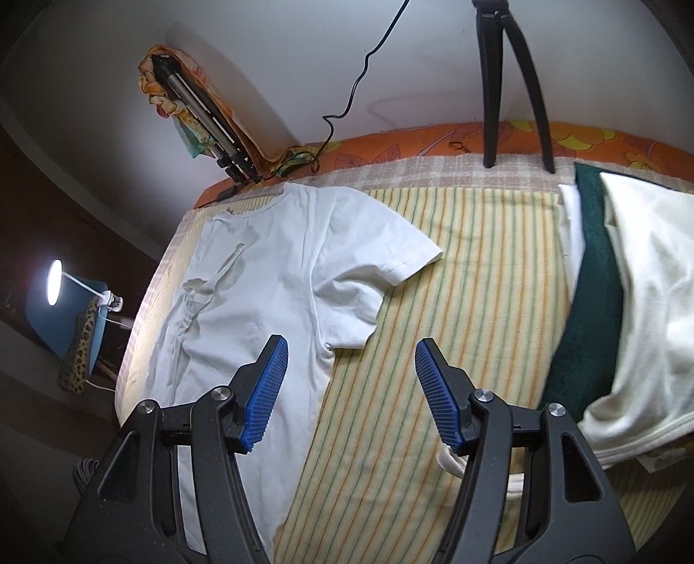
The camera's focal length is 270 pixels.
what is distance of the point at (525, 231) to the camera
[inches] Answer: 6.9in
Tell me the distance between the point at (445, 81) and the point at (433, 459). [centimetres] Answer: 35.1cm
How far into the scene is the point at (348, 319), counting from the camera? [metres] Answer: 0.209m
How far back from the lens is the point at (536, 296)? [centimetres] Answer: 15.0cm
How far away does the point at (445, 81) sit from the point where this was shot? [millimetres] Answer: 230mm
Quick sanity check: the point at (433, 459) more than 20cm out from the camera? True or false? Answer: False
